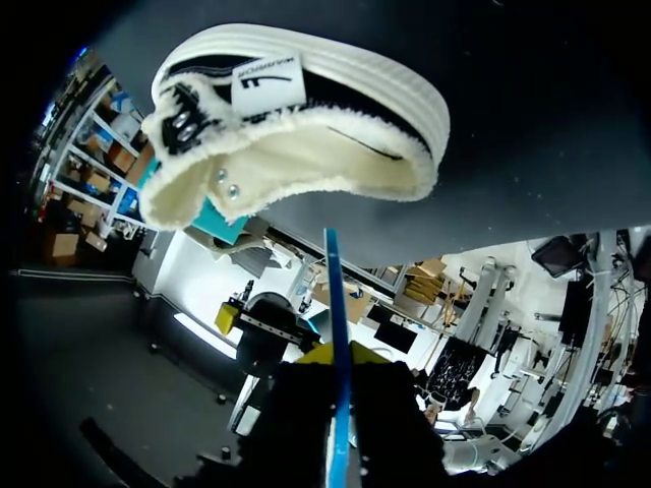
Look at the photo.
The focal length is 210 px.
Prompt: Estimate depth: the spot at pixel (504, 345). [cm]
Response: 267.8 cm.

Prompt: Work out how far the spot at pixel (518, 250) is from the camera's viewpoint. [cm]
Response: 124.7 cm.

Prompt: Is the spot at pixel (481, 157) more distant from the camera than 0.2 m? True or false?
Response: False.

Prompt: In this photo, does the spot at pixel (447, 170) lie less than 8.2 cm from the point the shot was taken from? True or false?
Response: False.

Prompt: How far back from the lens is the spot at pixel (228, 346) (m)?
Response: 2.880 m.

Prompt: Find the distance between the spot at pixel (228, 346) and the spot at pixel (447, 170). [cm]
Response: 361.0 cm.

